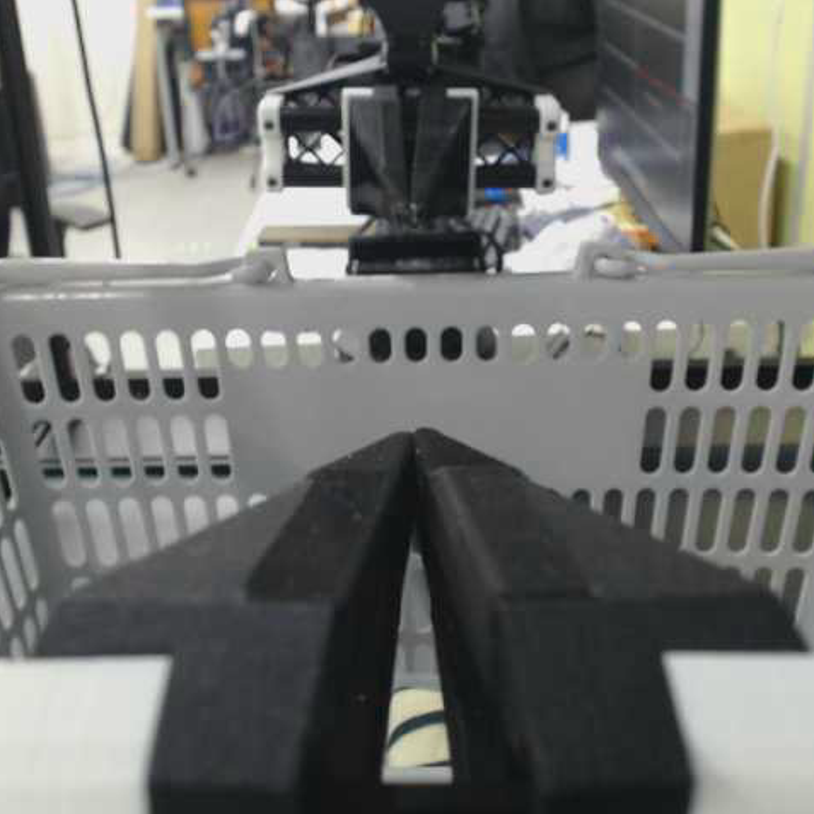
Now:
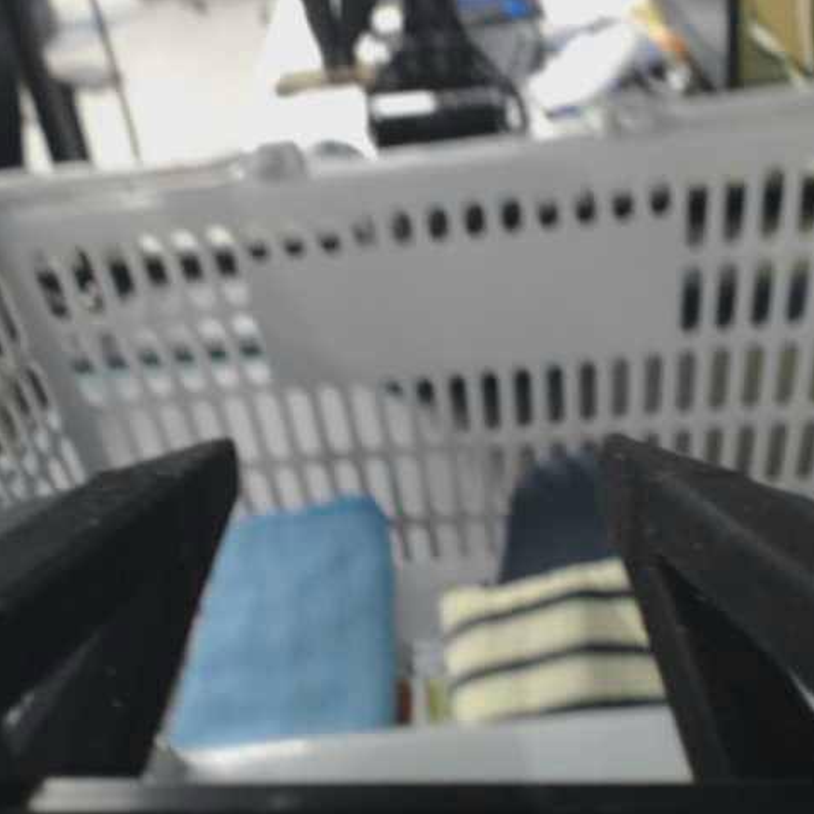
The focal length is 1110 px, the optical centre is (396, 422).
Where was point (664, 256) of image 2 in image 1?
[629, 395]
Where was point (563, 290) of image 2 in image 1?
[531, 420]
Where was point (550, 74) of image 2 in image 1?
[523, 252]
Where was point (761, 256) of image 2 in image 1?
[722, 402]
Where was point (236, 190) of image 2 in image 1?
[223, 291]
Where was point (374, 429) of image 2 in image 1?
hidden
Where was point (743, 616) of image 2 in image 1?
on the gripper
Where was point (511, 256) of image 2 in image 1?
[483, 382]
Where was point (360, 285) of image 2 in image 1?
[335, 398]
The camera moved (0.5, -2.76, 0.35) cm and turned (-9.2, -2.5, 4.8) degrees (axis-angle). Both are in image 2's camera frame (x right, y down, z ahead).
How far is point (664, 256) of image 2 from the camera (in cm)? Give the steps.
Same point in image 1: (629, 395)
Lens distortion: small
Corrected for the turn = (629, 395) rotated by (9.2, 2.5, -4.8) degrees = (674, 191)
Shift in y = 191 - 256 = -65 px
Pixels from centre = 191 - 422 = -231 px
Depth = (focal length * move down - pixels from centre * move ahead) / shift = (1110 * (-2.76) - (-231) * 0.35) / (-65) = (-3063.6 - (-80.85)) / (-65) = -2982.75 / (-65) = 45.9 cm
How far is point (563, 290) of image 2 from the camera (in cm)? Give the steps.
Same point in image 1: (531, 420)
Lens distortion: small
Corrected for the turn = (531, 420) rotated by (9.2, 2.5, -4.8) degrees = (575, 226)
Shift in y = 226 - 290 = -64 px
Pixels from centre = 226 - 422 = -196 px
Depth = (focal length * move down - pixels from centre * move ahead) / shift = (1110 * (-2.76) - (-196) * 0.35) / (-64) = (-3063.6 - (-68.6)) / (-64) = -2995 / (-64) = 46.8 cm
